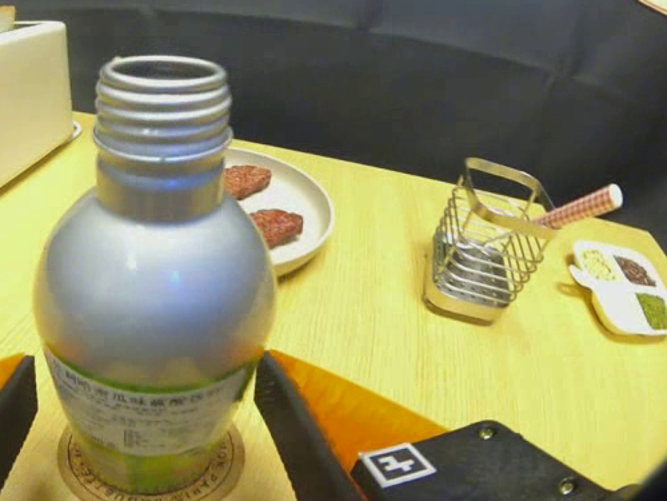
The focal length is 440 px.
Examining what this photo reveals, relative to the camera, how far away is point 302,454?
0.354ft

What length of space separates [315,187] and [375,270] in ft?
0.330

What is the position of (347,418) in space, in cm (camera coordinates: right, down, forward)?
(0.8, 5.3, 11.5)

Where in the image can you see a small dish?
[623, 286]

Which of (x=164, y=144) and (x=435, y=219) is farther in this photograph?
(x=435, y=219)

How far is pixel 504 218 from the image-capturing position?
0.287 metres

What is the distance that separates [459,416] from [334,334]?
10.5 centimetres

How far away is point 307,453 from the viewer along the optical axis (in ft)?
0.342

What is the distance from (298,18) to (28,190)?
1.366 ft

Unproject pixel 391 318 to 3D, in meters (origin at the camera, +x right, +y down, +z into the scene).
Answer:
(0.043, 0.053, 0.302)

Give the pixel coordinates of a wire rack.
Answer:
[483,241]

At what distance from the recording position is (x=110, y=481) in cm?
14.5

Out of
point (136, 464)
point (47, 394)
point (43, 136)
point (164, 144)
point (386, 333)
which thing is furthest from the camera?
point (43, 136)

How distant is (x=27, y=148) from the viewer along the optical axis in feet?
1.189

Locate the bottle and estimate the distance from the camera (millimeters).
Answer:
(154, 281), 84 millimeters

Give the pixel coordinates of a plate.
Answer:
(291, 201)

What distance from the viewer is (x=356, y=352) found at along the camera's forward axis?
27.1 cm

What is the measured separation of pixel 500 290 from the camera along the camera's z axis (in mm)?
319

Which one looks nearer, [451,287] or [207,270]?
[207,270]

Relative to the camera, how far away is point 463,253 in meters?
0.300

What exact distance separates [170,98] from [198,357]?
6.4cm
